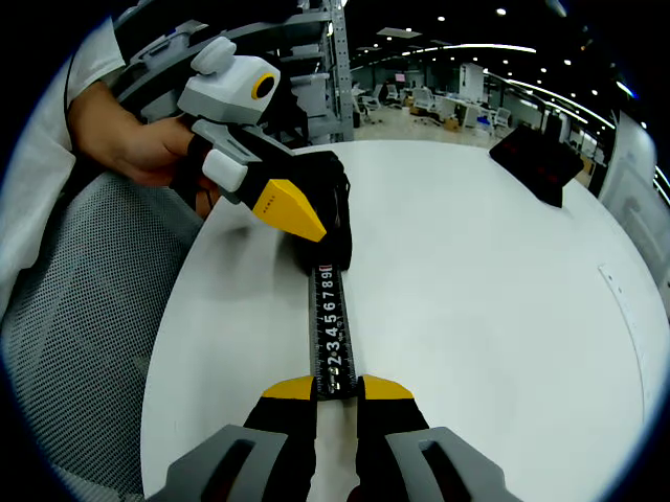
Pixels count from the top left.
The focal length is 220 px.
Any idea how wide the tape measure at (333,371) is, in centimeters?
I'd estimate 2.3 cm.
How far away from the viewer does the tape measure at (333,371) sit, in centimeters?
About 11.2 cm.
